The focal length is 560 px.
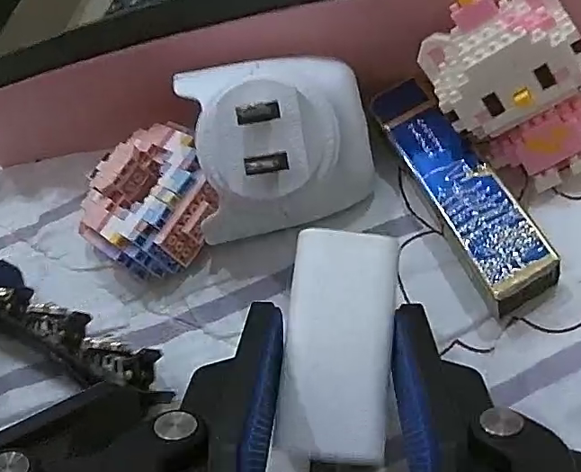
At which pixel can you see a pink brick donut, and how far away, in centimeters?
[149,209], 16.6 centimeters

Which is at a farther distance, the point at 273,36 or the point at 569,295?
the point at 273,36

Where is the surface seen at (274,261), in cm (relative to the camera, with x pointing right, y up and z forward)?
(-0.5, -0.8, 16.8)

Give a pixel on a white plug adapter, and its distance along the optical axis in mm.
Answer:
(280, 152), 138 mm

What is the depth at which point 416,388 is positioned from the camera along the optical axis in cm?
9.2

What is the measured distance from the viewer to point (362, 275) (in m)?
0.120

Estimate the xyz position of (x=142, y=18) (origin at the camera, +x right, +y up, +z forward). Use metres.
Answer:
(-0.048, 0.068, 0.164)

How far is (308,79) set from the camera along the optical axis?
14.1 cm

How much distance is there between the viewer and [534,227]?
0.130 metres

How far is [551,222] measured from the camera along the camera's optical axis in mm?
142

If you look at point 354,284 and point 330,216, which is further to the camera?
point 330,216

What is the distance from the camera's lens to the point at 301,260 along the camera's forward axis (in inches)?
4.80

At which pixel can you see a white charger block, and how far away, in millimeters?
(339, 339), 114 millimeters

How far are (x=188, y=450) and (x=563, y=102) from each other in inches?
4.90

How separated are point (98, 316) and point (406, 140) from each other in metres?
0.117

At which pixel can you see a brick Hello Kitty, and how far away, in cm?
[514,79], 12.8 cm

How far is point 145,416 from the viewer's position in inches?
5.78

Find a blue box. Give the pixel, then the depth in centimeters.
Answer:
(469, 197), 14.1 centimeters

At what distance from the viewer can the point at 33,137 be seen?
0.221 m

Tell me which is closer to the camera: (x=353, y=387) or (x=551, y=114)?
(x=353, y=387)

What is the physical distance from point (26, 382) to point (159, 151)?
9.5 cm

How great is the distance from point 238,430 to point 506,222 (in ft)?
0.288
